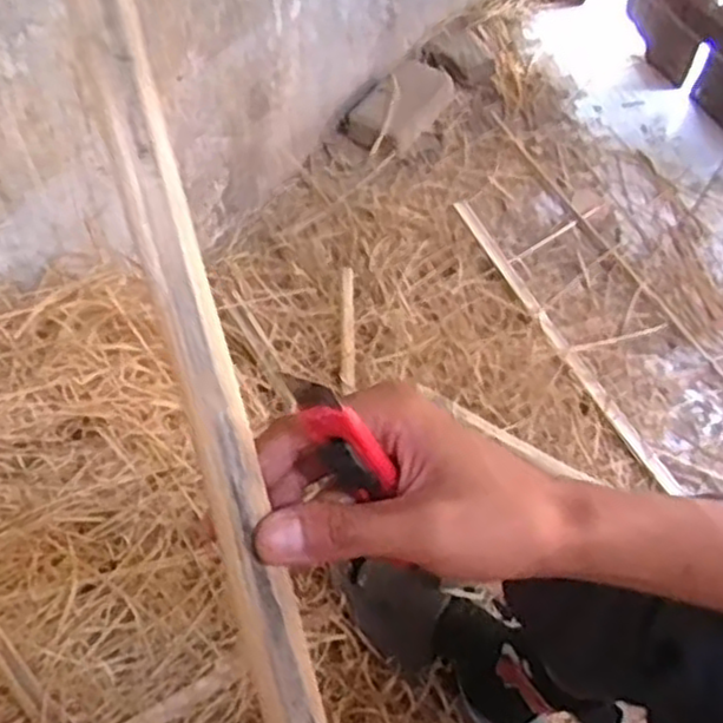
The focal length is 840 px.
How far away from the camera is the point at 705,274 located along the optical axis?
51.36 inches

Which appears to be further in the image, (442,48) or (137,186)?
(442,48)

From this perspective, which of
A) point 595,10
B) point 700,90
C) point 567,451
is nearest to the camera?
point 567,451

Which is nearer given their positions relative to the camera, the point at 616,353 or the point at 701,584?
the point at 701,584

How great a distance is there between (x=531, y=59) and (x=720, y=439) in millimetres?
854

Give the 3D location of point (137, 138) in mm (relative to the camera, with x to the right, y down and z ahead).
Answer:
(-80, -79, 296)

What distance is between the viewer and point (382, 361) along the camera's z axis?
3.575 ft

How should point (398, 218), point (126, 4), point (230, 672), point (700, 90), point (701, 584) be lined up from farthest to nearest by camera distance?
point (700, 90)
point (398, 218)
point (230, 672)
point (701, 584)
point (126, 4)

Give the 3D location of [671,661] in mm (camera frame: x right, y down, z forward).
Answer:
(179, 173, 487)

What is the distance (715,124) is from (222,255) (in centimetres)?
92.3

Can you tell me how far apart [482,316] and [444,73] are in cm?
51.6

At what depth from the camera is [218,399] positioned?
1.010 ft

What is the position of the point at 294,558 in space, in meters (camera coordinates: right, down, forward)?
(-0.025, 0.074, 0.314)

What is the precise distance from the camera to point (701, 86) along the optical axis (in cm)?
151.0

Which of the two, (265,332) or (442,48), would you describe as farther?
(442,48)

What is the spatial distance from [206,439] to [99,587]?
2.043ft

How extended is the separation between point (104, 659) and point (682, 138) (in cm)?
126.6

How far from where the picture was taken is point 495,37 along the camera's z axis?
1.61m

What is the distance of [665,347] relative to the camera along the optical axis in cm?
122.0

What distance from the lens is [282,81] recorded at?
124.4cm

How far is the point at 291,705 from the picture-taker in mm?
318

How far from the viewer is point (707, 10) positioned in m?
1.42

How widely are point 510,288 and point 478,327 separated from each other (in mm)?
85
